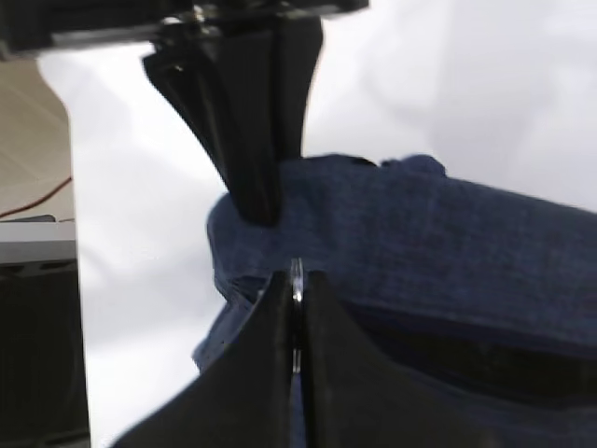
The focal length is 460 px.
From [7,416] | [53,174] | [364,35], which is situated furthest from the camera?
[53,174]

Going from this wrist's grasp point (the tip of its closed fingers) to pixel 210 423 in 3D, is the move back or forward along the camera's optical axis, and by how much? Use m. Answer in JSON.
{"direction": "back", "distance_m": 0.061}

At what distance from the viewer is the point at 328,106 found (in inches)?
16.36

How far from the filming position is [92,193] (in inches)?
15.69

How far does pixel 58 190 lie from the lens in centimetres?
145.5

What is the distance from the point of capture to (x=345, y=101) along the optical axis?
1.367 ft

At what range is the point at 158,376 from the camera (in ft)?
1.174

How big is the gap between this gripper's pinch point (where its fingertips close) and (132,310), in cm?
28.9

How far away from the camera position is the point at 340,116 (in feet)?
1.353

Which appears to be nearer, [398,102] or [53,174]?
[398,102]

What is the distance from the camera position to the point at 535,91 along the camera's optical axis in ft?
1.362

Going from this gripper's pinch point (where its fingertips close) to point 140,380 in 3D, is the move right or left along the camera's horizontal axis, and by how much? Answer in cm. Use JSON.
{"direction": "left", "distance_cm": 12.3}

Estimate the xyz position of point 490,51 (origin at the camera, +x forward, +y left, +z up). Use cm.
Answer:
(42.8, -17.6, 14.4)

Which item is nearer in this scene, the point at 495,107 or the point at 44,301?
the point at 495,107

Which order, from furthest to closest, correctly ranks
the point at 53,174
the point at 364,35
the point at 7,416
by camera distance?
the point at 53,174, the point at 7,416, the point at 364,35

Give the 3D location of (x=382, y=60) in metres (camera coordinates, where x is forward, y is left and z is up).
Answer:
(0.428, -0.077, 0.137)

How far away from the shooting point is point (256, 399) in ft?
0.218

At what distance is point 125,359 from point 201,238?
11.0 cm

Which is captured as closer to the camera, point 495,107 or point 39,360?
point 495,107

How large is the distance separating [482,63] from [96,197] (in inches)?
14.44

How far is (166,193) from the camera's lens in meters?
0.396

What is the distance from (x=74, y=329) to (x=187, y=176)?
344mm

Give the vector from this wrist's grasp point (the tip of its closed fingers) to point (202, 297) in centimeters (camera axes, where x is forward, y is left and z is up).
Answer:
(25.0, 7.8, -4.7)

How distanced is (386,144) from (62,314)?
495 mm

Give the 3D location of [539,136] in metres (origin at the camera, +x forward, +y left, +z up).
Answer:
(0.403, -0.209, 0.062)

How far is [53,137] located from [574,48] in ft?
5.013

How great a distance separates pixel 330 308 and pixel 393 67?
1.217 ft
